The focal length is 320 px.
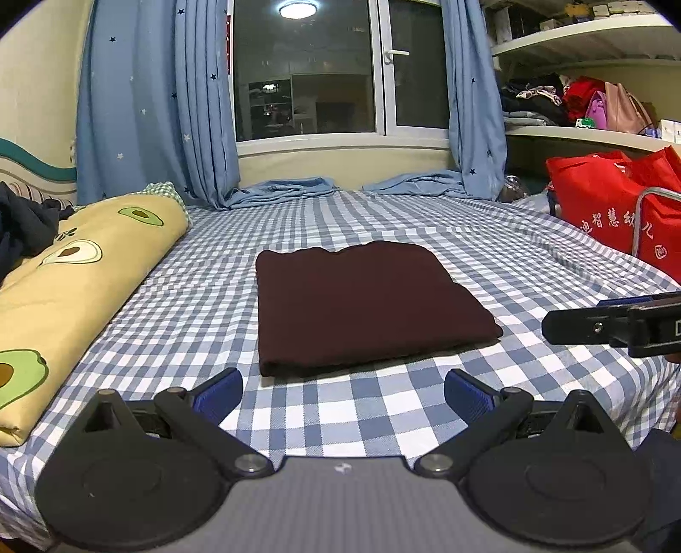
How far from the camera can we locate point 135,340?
39.4cm

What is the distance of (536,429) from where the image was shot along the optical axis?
8.4 centimetres

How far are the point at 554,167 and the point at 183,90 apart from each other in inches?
60.83

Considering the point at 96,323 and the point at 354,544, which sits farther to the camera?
the point at 96,323

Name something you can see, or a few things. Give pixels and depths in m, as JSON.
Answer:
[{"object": "checked bed", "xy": [531, 264], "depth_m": 0.604}]

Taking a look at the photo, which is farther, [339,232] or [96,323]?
[339,232]

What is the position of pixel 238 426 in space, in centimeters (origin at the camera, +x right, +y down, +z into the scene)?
(-9.9, 12.0, 26.2)

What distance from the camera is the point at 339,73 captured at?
144.7 cm

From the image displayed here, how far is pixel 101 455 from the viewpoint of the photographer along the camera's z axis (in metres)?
0.048

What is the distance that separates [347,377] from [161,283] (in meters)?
0.487

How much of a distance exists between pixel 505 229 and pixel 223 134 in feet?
3.996

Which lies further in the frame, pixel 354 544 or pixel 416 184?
pixel 416 184

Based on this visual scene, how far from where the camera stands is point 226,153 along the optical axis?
4.140 feet

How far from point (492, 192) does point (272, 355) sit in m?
1.405

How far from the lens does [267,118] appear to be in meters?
1.481

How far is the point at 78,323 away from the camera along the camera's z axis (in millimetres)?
352

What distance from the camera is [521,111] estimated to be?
119.9 centimetres

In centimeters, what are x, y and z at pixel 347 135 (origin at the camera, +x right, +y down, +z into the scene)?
(1.0, -84.1, 151.1)
